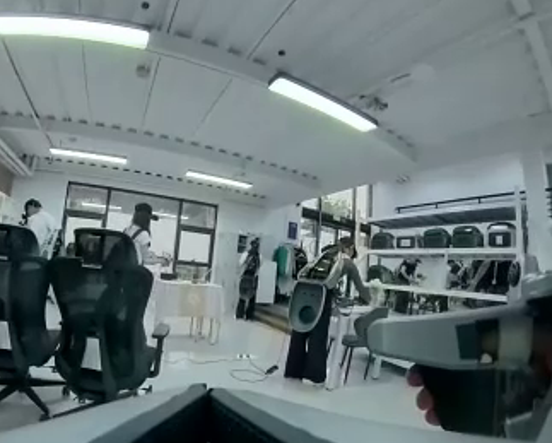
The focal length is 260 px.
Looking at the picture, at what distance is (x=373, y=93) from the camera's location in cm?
265.5

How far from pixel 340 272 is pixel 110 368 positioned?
77.70 inches

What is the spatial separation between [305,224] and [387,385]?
3377 millimetres

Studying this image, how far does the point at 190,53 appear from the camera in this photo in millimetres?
1890

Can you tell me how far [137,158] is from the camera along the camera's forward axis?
411.0 cm

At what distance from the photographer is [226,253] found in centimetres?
480.5

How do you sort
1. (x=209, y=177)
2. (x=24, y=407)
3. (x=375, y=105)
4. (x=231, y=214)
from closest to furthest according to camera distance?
(x=24, y=407)
(x=375, y=105)
(x=209, y=177)
(x=231, y=214)

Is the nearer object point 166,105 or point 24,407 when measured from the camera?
point 24,407

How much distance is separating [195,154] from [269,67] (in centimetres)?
204.9

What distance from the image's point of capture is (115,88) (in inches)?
94.94

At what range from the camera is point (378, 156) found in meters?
4.008

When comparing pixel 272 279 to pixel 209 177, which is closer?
pixel 209 177

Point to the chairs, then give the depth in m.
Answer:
[79,327], 0.885 m

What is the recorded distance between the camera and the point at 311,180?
5149 mm

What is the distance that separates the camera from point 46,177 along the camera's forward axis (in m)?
3.542

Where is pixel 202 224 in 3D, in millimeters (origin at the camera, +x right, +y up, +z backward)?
(-1387, -45, -4790)

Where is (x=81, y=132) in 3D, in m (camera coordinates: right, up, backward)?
(-2.661, 1.393, -2.947)

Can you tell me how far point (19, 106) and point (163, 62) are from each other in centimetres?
222.9
